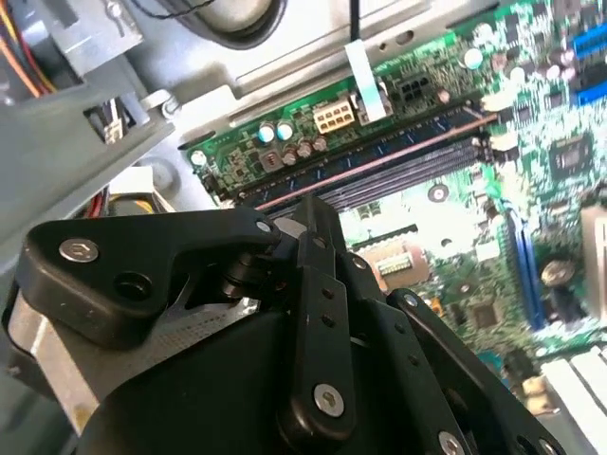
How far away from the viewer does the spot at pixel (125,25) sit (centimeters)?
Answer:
It's about 14.1 centimeters away.
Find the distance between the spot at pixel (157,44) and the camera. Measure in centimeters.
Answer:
Close to 19.5 centimeters.
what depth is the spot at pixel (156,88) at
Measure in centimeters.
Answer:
About 20.6 centimeters from the camera.
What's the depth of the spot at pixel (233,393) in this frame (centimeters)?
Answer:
It's 6.3 centimeters away.
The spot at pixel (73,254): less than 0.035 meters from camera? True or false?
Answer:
false
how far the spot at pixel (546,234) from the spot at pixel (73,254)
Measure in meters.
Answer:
Around 0.251 meters.
